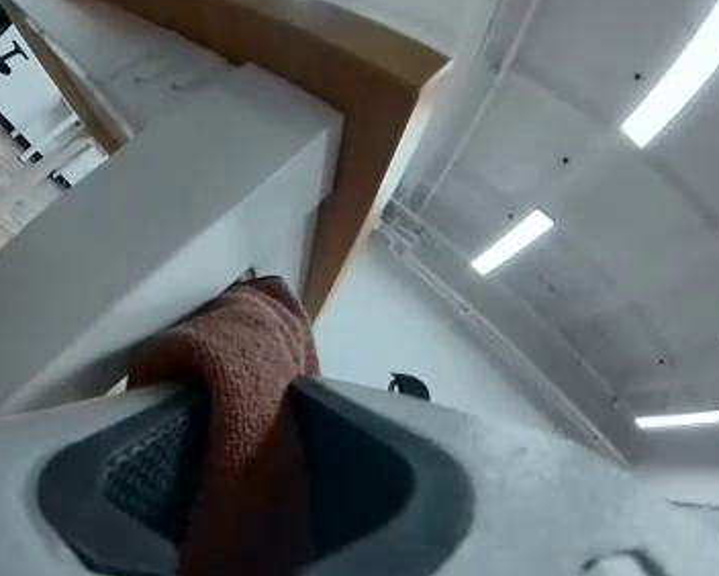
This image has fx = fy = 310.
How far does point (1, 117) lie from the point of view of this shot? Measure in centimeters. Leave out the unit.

125.7

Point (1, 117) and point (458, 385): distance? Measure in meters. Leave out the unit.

6.083

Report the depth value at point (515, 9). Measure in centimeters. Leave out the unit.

177.9

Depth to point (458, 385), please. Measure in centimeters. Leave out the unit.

430.7

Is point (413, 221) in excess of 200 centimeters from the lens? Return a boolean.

true

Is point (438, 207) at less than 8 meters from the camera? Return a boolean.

true

